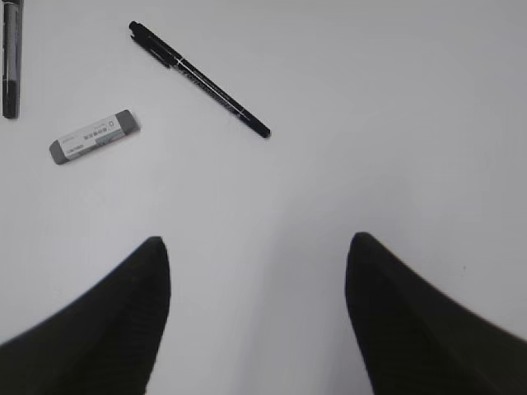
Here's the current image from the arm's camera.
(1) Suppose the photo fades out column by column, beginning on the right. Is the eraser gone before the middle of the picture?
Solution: no
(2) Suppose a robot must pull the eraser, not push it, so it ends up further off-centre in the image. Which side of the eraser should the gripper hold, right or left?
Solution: left
